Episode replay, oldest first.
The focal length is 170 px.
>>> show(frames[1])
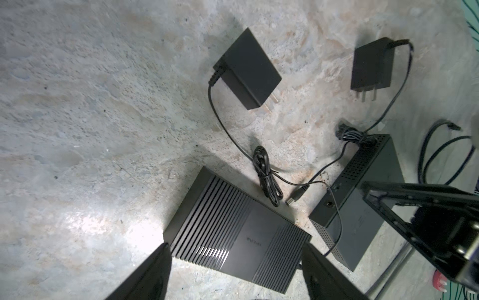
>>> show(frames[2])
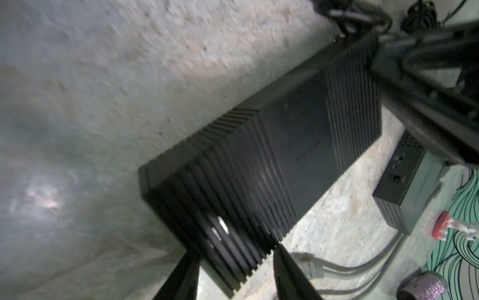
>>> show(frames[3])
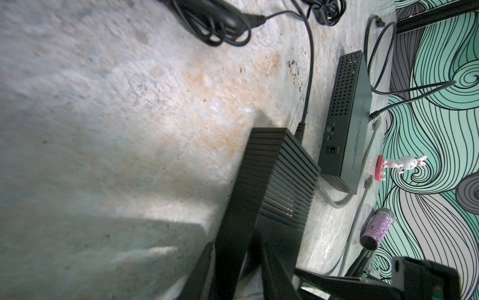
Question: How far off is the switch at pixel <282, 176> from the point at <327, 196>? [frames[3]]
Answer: Approx. 16.9 centimetres.

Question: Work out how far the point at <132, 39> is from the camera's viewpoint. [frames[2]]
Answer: Approx. 6.4 centimetres.

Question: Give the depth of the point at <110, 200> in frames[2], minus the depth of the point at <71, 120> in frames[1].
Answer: -4.3 centimetres.

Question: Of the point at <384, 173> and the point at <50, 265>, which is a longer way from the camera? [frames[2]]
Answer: The point at <384, 173>.

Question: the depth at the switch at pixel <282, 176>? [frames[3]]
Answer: Approx. 10.6 centimetres.

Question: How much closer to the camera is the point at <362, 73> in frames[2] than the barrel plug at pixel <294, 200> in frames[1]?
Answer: 10.3 centimetres.

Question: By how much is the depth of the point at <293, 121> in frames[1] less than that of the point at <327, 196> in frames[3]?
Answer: 4.2 centimetres.

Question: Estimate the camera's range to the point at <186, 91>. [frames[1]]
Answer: Approx. 14.2 centimetres.

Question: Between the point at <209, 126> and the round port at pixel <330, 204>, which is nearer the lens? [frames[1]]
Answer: The point at <209, 126>.

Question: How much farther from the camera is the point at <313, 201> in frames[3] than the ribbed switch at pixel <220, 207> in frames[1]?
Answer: 6.9 centimetres.

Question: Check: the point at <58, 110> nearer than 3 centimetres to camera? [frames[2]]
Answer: No.

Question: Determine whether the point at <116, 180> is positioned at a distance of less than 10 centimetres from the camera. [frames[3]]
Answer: Yes.

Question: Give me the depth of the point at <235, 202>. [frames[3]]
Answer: Approx. 10.3 centimetres.

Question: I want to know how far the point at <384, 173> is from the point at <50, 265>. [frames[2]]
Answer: Approx. 29.0 centimetres.

